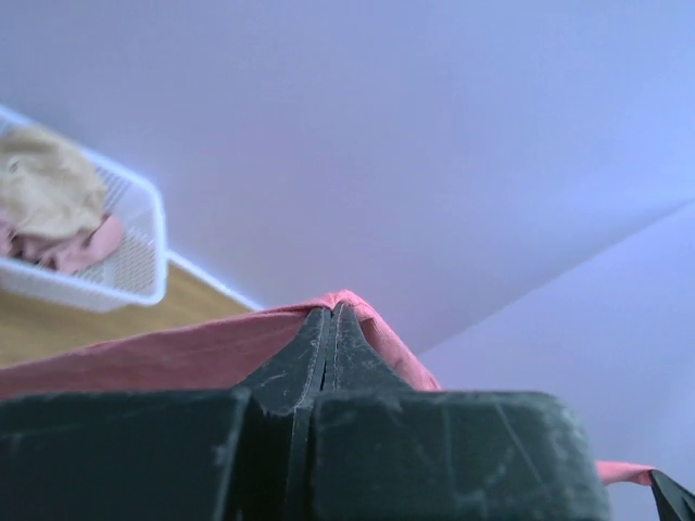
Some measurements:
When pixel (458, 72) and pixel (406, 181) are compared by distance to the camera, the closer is pixel (458, 72).
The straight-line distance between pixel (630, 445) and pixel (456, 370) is 40.8 centimetres.
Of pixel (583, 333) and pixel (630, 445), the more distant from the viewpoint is pixel (583, 333).
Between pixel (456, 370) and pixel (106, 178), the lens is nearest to pixel (106, 178).
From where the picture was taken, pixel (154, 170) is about 73.2 centimetres away.
